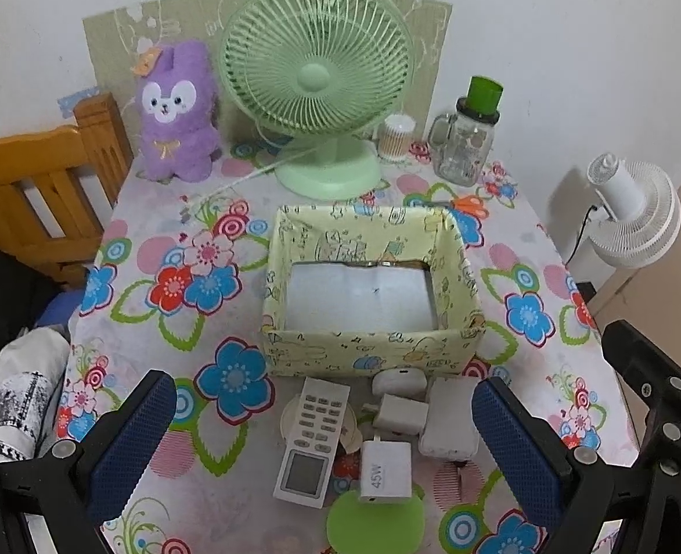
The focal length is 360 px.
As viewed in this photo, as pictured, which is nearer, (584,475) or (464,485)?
(584,475)

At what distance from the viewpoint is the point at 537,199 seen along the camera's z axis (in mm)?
842

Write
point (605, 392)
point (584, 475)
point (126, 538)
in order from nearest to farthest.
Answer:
point (584, 475) → point (126, 538) → point (605, 392)

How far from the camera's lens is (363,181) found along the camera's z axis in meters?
0.54

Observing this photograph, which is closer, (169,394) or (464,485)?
(169,394)

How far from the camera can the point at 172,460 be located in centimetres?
28.8

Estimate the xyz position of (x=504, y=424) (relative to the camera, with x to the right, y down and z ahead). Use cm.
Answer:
(4.7, 4.2, 8.9)

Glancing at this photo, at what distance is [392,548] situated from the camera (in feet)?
0.84

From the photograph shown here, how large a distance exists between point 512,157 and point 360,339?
0.66m

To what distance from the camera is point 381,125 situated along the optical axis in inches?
22.14

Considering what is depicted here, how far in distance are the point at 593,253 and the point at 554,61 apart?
2.722 feet

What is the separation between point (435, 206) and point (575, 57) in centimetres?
47.7

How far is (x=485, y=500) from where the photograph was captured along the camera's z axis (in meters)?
0.29

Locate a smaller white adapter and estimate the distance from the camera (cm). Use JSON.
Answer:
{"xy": [400, 413], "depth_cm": 30.9}

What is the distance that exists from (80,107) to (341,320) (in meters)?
0.53

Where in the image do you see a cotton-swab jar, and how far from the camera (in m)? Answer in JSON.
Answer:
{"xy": [397, 139], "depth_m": 0.560}

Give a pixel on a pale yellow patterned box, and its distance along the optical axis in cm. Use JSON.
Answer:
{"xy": [365, 349], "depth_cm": 29.6}

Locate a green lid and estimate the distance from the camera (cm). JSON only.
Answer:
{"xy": [486, 96], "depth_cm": 44.6}

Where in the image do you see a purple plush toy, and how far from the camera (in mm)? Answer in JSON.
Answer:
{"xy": [176, 116], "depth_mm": 442}

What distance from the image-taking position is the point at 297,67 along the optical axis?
315 mm

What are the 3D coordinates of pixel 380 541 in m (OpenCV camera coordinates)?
(0.040, 0.240, 0.258)

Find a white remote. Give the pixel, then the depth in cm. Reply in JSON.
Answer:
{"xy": [316, 442], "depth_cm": 29.3}

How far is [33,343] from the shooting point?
0.47 metres
